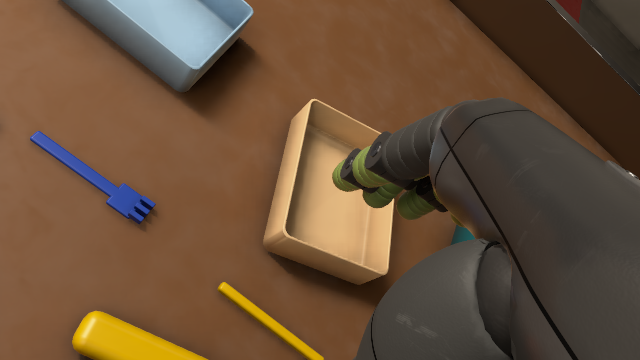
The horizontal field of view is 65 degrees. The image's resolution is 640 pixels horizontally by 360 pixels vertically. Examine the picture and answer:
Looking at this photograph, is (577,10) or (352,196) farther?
(577,10)

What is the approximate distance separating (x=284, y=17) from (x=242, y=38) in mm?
86

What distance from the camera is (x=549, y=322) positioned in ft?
0.25

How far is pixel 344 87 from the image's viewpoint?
2.254 ft

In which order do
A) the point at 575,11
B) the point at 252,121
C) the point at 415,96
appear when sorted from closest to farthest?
the point at 252,121 < the point at 415,96 < the point at 575,11

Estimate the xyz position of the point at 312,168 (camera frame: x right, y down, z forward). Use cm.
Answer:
(-0.9, -1.4, 59.6)

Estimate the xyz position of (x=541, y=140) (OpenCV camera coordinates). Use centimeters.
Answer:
(4.8, -0.9, 10.9)

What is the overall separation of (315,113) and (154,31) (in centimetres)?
20.3

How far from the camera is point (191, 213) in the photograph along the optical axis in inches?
19.55

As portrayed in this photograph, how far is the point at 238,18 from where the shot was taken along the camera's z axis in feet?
1.97

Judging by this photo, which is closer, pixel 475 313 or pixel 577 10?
pixel 475 313

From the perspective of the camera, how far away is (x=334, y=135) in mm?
628

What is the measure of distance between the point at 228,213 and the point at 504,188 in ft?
1.44

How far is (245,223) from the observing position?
1.718ft

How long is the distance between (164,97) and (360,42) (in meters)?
0.33

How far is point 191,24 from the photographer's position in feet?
1.93

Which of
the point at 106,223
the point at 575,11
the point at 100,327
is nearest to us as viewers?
the point at 100,327

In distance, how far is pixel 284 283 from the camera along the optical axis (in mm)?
519

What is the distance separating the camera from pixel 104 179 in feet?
1.51

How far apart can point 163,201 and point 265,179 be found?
11.8 centimetres

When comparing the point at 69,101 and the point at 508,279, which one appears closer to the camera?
the point at 508,279

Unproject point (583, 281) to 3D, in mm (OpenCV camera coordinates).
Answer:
(40, 15, 76)

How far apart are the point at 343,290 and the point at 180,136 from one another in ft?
0.80
